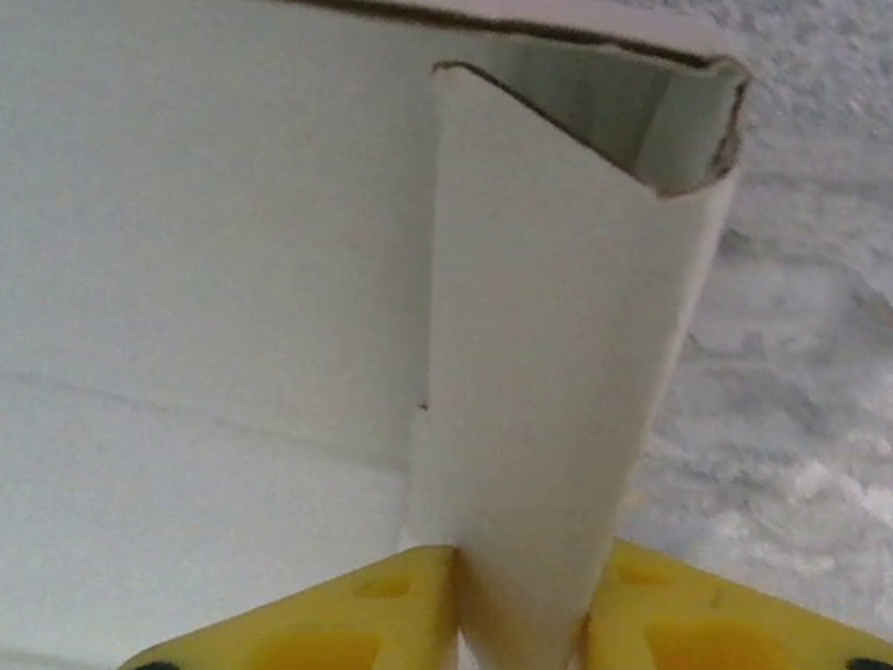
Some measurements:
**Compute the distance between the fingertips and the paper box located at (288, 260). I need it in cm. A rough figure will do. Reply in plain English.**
6 cm.

